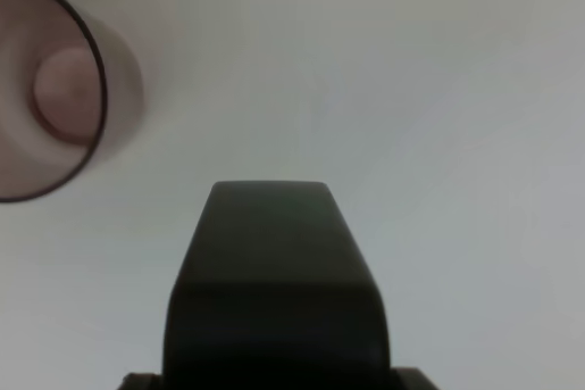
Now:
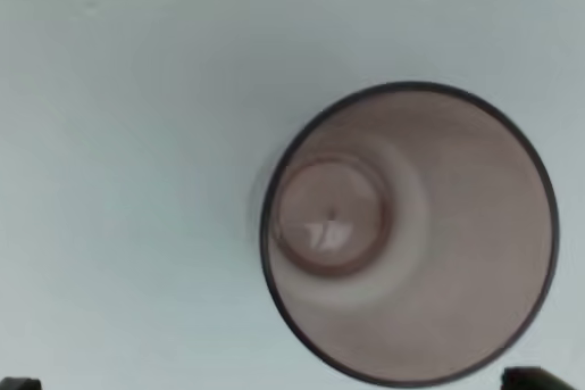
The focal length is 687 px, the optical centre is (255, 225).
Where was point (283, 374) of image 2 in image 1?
[120, 235]
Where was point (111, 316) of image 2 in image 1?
out of view
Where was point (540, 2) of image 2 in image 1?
out of view
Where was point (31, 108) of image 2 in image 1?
out of view
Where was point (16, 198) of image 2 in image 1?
out of view
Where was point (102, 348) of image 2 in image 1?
out of view
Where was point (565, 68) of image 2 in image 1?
out of view
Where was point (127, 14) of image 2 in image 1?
out of view
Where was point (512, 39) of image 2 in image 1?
out of view
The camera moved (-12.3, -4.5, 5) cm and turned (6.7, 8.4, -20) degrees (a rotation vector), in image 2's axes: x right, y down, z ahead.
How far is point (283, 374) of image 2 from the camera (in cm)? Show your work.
In image 1: (120, 235)
Lens distortion: small
Without the rotation = (120, 235) rotated by (-6.7, -8.4, 20) degrees = (3, 249)
Disparity in x = 3 - 283 = -280 px
Pixels from centre = 3 - 255 = -252 px
Depth = (focal length × move right - pixels from centre × move ahead) / disparity = (687 × (-12.3) - (-252) × 5) / (-280) = (-8450.1 - (-1260)) / (-280) = -7190.1 / (-280) = 25.7 cm
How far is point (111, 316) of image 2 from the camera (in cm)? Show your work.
In image 1: out of view, so can't triangulate
Depth ≈ 25.2 cm
